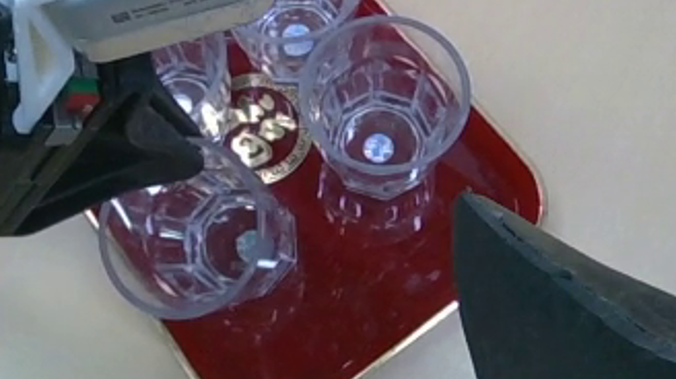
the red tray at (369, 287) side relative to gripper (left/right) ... right
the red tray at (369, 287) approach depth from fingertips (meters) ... 0.087
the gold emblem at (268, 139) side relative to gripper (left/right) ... right
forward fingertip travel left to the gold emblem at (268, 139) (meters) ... 0.154
